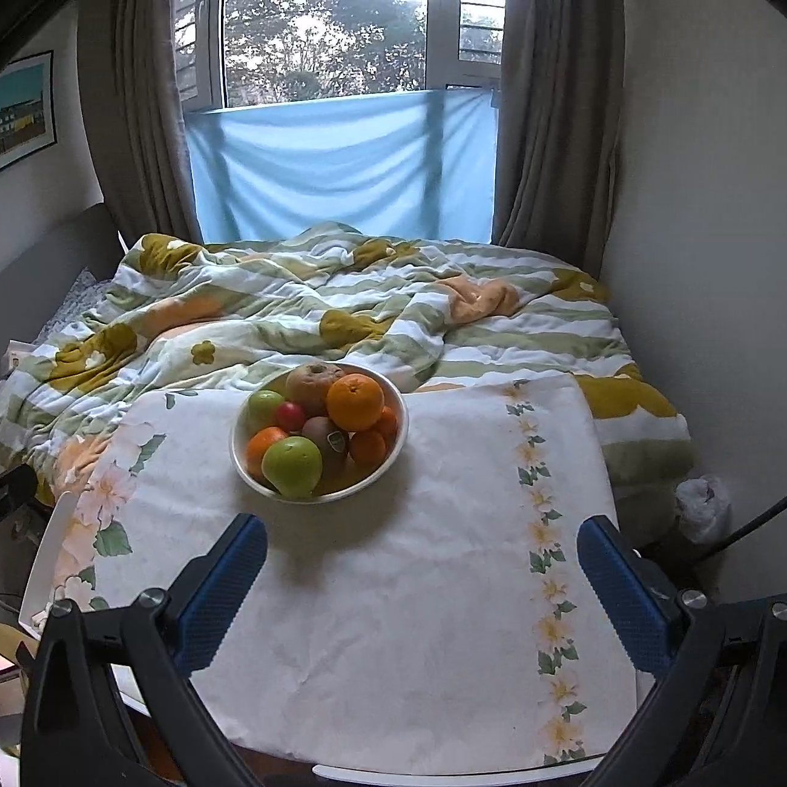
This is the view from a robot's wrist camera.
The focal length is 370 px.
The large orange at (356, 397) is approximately 2 inches in width.
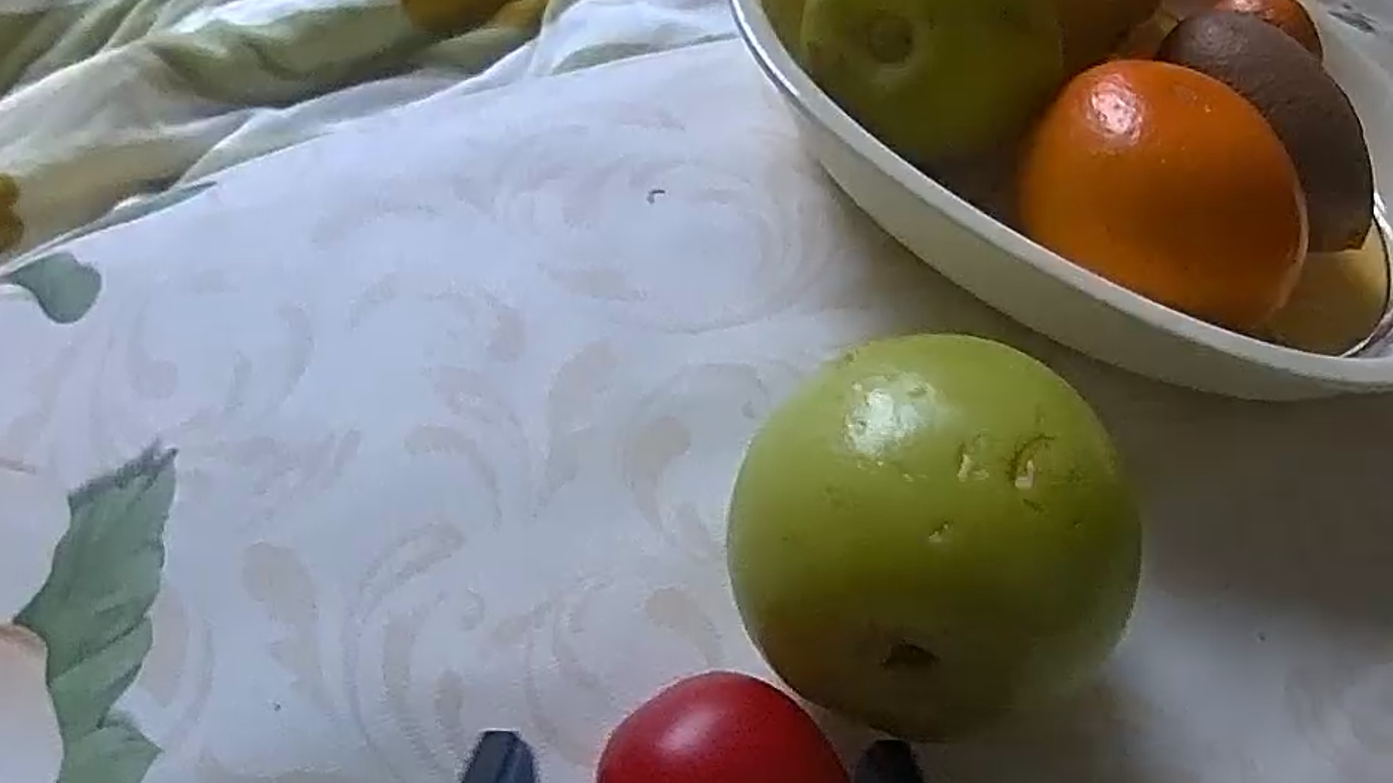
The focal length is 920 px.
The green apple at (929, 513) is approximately 2 inches in width.
